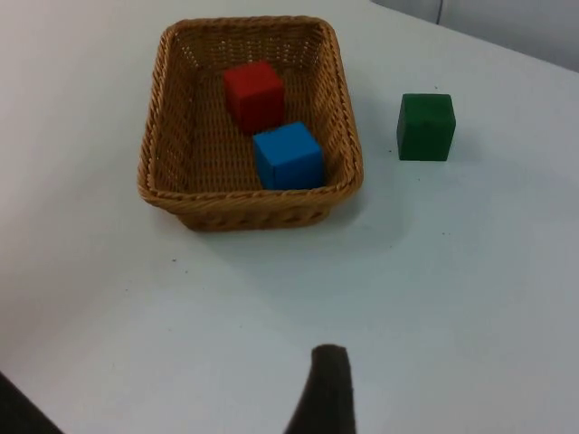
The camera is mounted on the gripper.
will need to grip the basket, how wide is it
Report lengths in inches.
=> 7.6 inches
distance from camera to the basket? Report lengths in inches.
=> 21.8 inches
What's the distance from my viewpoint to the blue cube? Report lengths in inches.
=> 19.4 inches
